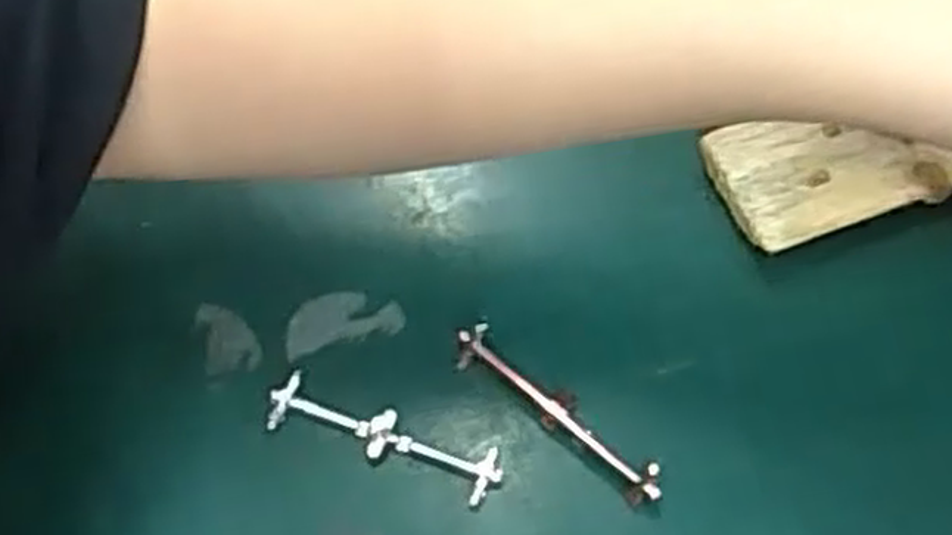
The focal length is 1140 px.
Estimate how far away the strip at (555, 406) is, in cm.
33.0
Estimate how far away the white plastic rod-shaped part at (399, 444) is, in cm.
33.2
